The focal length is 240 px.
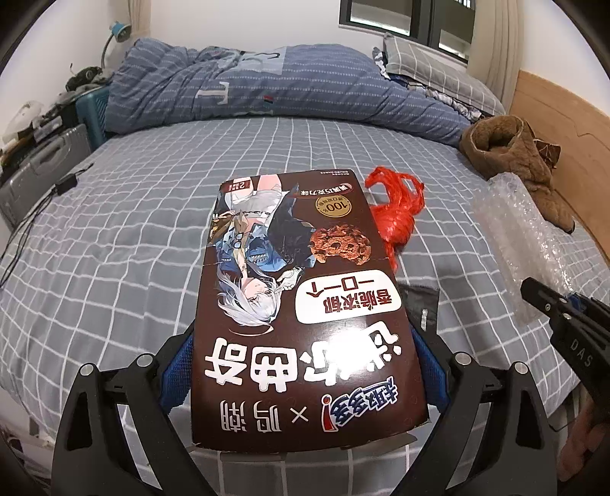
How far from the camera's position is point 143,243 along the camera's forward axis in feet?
0.85

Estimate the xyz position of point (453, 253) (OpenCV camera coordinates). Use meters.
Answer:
(0.215, 0.004, 0.286)

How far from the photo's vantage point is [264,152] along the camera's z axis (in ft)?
1.62

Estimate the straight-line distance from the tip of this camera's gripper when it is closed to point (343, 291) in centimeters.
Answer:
4.4

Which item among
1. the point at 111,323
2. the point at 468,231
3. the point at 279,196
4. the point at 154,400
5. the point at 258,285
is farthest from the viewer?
the point at 468,231

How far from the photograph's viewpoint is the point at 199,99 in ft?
2.14

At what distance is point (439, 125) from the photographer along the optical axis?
2.295 ft

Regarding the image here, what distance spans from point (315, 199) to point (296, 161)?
37.4 centimetres

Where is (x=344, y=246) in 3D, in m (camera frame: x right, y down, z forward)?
(0.019, -0.002, 0.108)

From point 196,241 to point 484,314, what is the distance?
369 mm

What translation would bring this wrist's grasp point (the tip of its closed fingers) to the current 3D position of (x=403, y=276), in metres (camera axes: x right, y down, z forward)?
(0.117, -0.005, 0.125)

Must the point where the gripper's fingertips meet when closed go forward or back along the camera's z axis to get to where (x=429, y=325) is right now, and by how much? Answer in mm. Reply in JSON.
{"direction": "forward", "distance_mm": 76}

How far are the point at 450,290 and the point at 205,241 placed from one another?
0.31 meters

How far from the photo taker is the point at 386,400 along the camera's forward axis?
68mm

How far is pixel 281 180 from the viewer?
14.0 centimetres

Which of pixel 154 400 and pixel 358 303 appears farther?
pixel 358 303

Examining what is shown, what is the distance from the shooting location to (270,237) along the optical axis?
11.3 cm

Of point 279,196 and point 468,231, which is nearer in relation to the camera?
point 279,196

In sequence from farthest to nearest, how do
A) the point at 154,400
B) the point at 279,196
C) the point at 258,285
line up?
the point at 279,196, the point at 258,285, the point at 154,400

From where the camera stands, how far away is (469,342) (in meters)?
0.19

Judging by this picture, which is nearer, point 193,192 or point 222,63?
point 193,192

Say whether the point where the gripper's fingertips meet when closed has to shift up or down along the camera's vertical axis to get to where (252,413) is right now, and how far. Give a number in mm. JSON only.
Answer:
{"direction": "down", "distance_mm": 23}

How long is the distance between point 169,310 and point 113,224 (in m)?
0.22

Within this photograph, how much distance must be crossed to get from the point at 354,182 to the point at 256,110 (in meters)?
0.76

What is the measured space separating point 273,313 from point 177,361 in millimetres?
43

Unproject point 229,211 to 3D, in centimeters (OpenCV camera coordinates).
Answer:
(-4.1, -2.2, 12.6)

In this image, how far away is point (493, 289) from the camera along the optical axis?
0.24m
